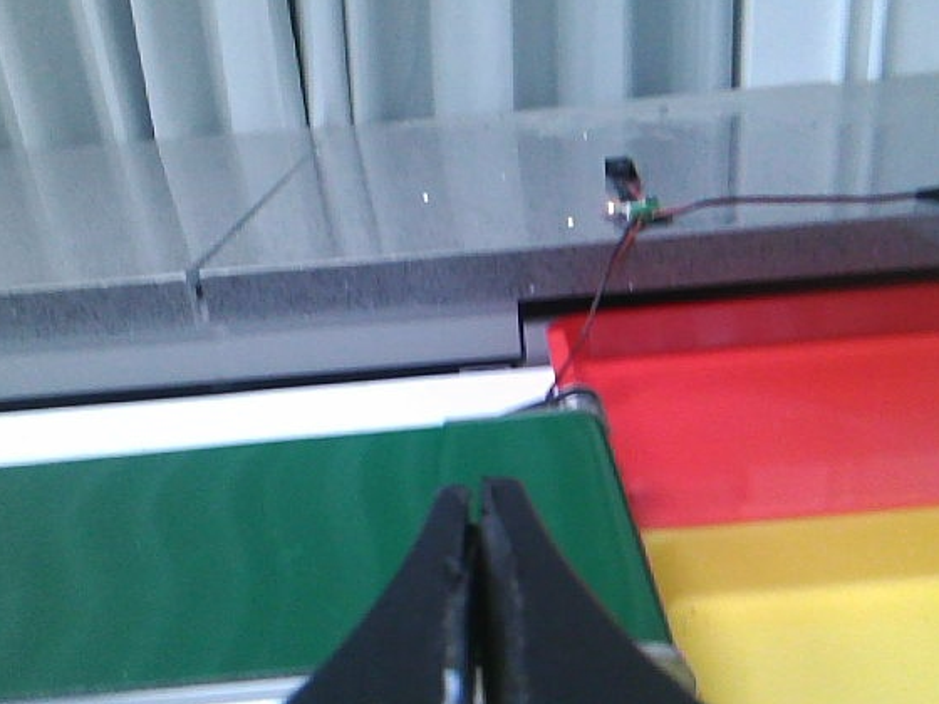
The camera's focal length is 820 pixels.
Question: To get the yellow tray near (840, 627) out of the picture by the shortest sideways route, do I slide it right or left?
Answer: right

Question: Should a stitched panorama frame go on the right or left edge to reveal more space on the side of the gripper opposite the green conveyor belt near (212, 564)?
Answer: right

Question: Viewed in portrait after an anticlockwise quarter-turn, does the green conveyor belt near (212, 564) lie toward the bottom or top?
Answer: bottom

